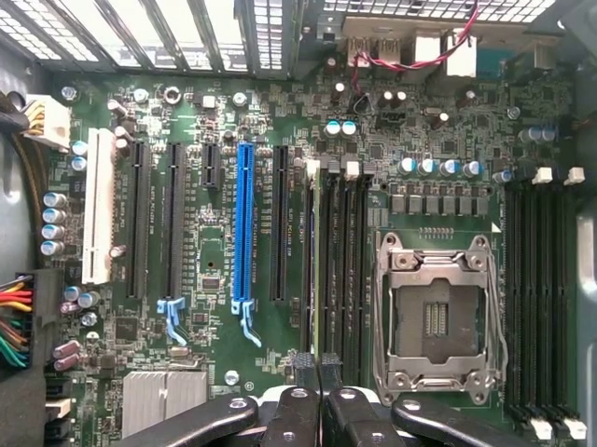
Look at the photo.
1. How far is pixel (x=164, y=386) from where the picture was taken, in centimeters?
about 20.6 cm
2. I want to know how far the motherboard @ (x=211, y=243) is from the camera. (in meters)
about 0.218 m
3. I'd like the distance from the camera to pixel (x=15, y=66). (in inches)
about 7.7 in
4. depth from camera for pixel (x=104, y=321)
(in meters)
about 0.212 m
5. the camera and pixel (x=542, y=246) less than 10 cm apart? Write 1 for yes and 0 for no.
0
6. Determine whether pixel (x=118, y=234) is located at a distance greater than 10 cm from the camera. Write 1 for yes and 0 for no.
1
